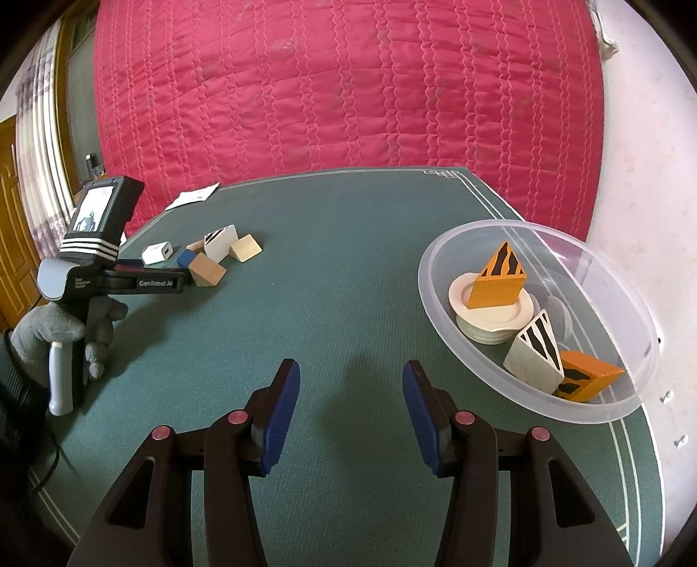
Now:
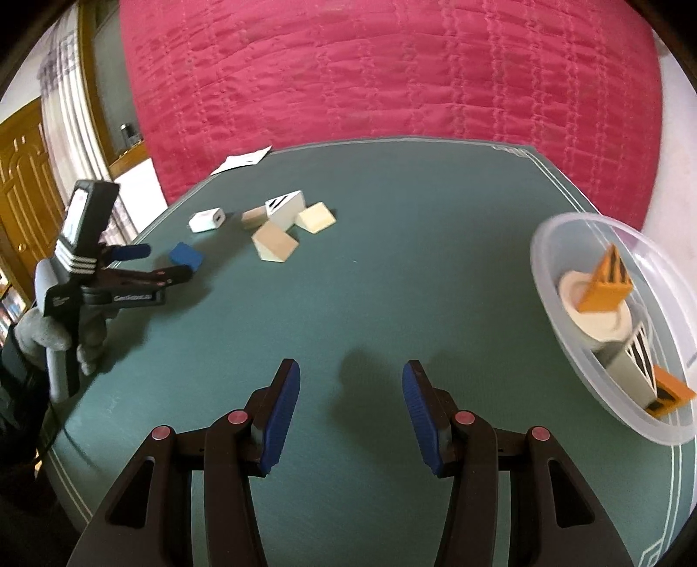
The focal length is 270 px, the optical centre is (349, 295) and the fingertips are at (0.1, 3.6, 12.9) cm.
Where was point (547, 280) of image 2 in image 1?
[429, 282]
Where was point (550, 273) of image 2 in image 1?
[437, 276]
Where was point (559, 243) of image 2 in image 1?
[460, 249]
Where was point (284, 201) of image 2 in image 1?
[219, 234]
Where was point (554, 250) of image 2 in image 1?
[450, 255]
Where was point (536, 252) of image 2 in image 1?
[426, 259]
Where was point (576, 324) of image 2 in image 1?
[464, 319]
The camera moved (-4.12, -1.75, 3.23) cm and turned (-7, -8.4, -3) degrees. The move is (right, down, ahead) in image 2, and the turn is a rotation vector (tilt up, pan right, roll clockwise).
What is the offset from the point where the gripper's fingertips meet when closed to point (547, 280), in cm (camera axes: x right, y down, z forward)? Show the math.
Match in image 1: (429, 282)
Lens distortion: too large to triangulate
Depth by eye ≈ 13.5 cm
Right of the camera ≈ 12.3 cm
Down from the camera ≈ -0.9 cm
Offset = (right, down, depth) − fingertips = (12.3, -0.9, 13.5) − (0.1, 3.6, 12.9) = (12.2, -4.5, 0.6) cm
Between the fingers? no
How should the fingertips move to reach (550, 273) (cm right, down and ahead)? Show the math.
Match in image 1: (437, 276)
Lens distortion: too large to triangulate
Depth by eye ≈ 15.1 cm
Right of the camera ≈ 14.2 cm
Down from the camera ≈ -1.6 cm
Offset = (right, down, depth) − fingertips = (14.2, -1.6, 15.1) − (0.1, 3.6, 12.9) = (14.1, -5.2, 2.2) cm
Between the fingers? no
